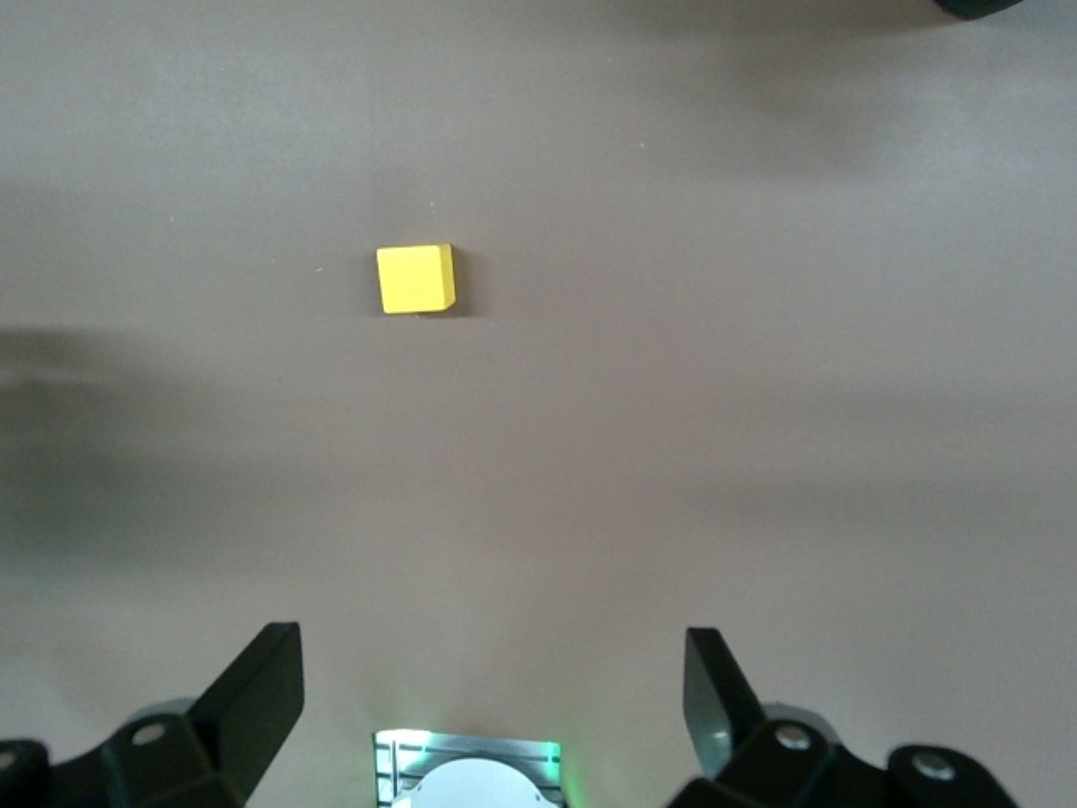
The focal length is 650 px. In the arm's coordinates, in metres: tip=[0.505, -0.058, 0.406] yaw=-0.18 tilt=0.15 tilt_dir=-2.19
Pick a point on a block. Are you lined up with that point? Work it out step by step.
Block: pixel (416, 278)
Going straight down, the gripper lands at: (555, 356)
Offset right in the picture ≈ -0.105 m
Offset up in the picture ≈ 0.070 m
Picture right, in the arm's axes = (cos(yaw), sin(yaw)) = (cos(-0.18), sin(-0.18)) = (0.984, -0.179)
Picture up, in the arm's axes = (-sin(yaw), cos(yaw)) = (0.179, 0.984)
Move = offset right * picture right + offset up * picture up = -0.105 * (0.984, -0.179) + 0.070 * (0.179, 0.984) = (-0.091, 0.088) m
Goal = tip + move = (0.505, -0.058) + (-0.091, 0.088) = (0.414, 0.030) m
Length of the move = sqrt((-0.091)^2 + 0.088^2) = 0.127 m
Lined up (within 0.02 m)? 0.127 >= 0.02, so no
